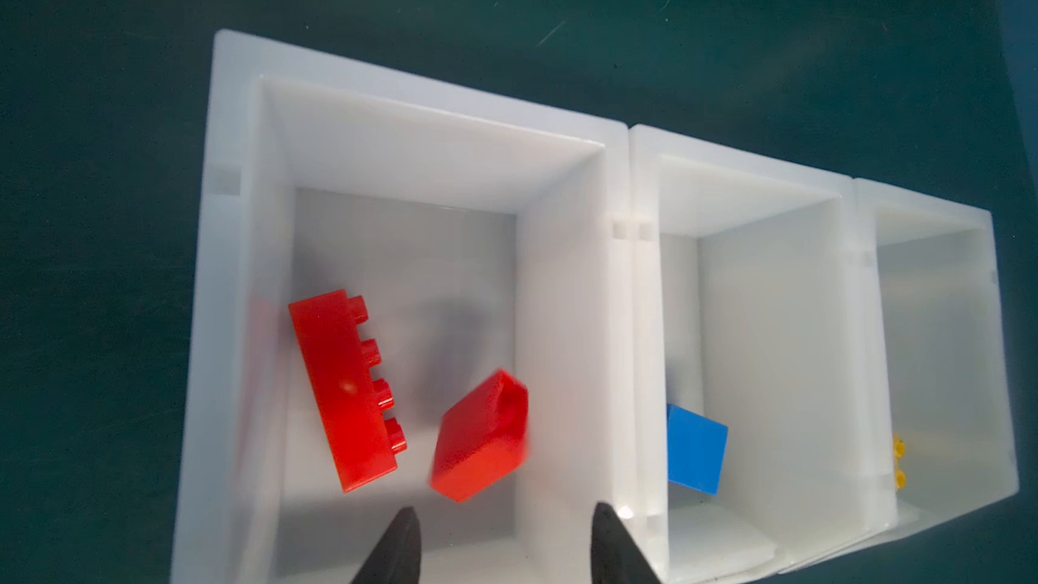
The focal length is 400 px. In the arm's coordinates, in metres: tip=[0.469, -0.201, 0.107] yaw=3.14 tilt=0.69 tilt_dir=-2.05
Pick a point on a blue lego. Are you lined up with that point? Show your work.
Blue lego: at (698, 437)
Spot straight below the gripper: (438, 420)
Error right in the image ≈ 0.117 m
Error up in the image ≈ -0.012 m
Image right, in the arm's axes = (cos(yaw), sin(yaw)) = (cos(3.14), sin(3.14)) = (-1.000, 0.002)
Image up, in the arm's axes = (-sin(yaw), cos(yaw)) = (-0.002, -1.000)
Move = error right · image right + error up · image up = 0.117 · (-1.000, 0.002) + (-0.012) · (-0.002, -1.000) = (-0.117, 0.012) m
Goal = tip + move = (0.469, -0.201) + (-0.117, 0.012) = (0.352, -0.189) m
Distance to move = √((-0.117)² + 0.012²) = 0.118 m
Lined up (within 0.02 m)? 0.118 ≥ 0.02, so no
